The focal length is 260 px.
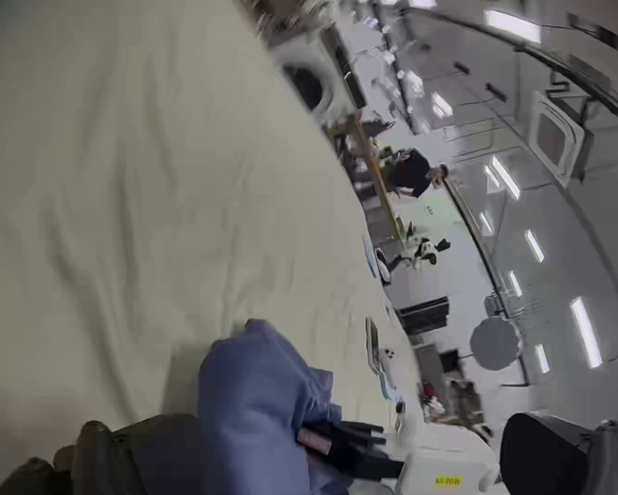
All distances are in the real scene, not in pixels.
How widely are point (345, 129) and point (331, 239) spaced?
1.33 meters

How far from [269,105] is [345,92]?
1.13 m

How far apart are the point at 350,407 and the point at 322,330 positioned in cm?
16.5

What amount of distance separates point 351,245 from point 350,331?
0.39 meters

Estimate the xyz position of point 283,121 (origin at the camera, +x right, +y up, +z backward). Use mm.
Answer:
(-67, 294, -582)

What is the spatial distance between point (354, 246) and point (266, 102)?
1.915 ft

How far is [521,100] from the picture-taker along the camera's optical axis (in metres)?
4.83

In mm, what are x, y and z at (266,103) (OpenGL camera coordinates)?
(-96, 298, -504)

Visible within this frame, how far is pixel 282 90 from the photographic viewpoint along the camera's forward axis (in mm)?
687

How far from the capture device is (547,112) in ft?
7.44

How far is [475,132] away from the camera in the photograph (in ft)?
19.74

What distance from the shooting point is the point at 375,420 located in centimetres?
53.7

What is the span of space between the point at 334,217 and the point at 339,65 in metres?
1.06

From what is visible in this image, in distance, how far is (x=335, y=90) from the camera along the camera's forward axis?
1.40m

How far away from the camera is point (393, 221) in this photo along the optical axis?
2.37m

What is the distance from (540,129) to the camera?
256.2 cm

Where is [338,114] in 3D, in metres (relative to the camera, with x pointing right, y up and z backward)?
(0.159, 0.843, -1.545)

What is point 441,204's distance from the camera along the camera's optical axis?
214.25 inches
